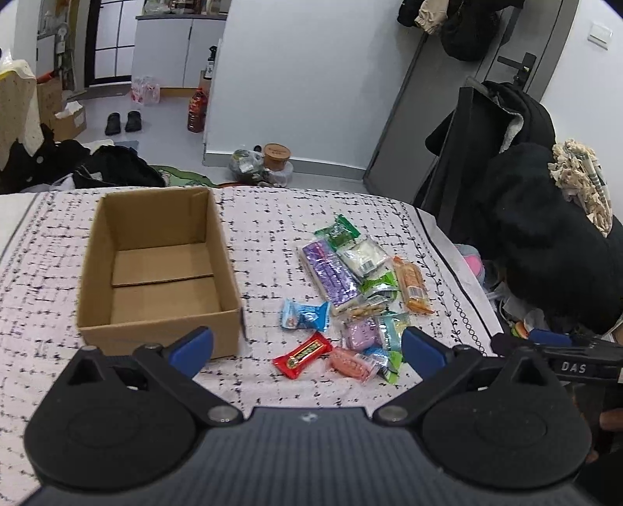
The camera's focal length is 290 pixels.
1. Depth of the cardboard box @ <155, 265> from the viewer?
Its depth is about 36.2 centimeters.
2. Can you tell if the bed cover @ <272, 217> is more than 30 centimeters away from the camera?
yes
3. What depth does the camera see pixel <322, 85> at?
Depth: 121.6 centimeters.
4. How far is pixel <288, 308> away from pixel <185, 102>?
226.0 centimeters or so.
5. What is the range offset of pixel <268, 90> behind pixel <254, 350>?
By about 86.4 centimeters.
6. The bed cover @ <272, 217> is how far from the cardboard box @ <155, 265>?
Close to 21.0 centimeters.
